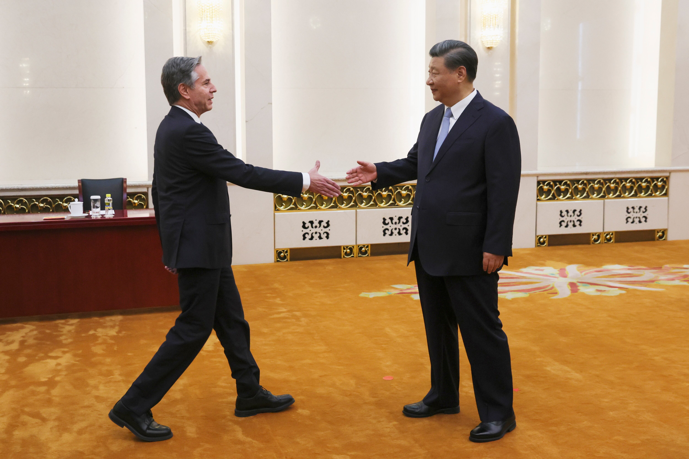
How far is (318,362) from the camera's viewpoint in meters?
3.61

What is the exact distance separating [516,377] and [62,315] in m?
3.30

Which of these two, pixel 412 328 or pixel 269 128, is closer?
pixel 412 328

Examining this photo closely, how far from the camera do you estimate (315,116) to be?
23.9 ft

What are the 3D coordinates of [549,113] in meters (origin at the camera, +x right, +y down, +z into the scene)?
(2.58, -1.46, 8.01)

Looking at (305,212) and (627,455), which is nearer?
(627,455)

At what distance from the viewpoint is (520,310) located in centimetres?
467

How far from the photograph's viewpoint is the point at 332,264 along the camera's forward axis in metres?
6.61

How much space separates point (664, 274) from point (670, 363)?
106 inches

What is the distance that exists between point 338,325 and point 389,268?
2088 millimetres

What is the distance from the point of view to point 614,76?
8211 mm

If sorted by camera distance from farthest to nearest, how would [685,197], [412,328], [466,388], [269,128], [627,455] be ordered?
[685,197] > [269,128] > [412,328] > [466,388] > [627,455]

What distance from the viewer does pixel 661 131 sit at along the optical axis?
801 cm

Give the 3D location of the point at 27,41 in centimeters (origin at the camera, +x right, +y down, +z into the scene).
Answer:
(-314, -186, 630)

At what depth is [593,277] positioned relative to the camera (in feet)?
19.1

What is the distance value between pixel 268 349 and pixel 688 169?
20.9 ft

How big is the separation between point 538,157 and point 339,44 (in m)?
2.91

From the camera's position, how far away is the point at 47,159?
21.3ft

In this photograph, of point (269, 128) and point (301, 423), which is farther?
point (269, 128)

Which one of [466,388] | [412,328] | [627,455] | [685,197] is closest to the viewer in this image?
[627,455]

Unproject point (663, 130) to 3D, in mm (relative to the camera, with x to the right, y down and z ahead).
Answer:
(3991, -1238, 7961)

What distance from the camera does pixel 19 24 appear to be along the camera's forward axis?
6.27 meters

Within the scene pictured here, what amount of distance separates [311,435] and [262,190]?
3.49 ft
